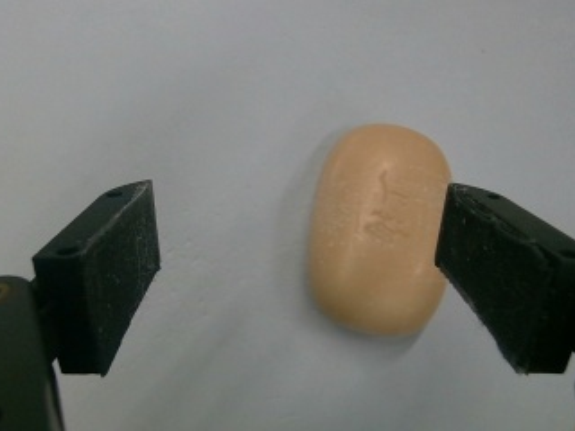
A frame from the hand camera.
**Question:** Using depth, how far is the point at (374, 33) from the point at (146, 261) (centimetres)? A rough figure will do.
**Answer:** 19

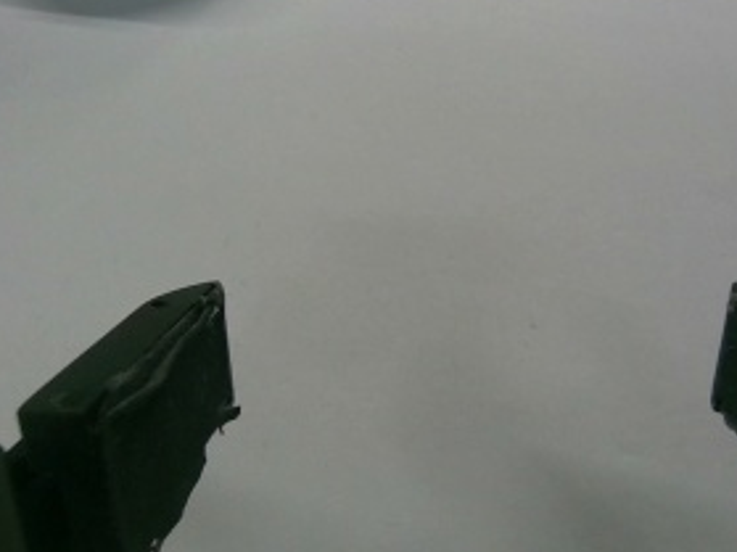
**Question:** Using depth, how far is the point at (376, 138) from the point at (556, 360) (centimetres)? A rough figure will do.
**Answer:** 10

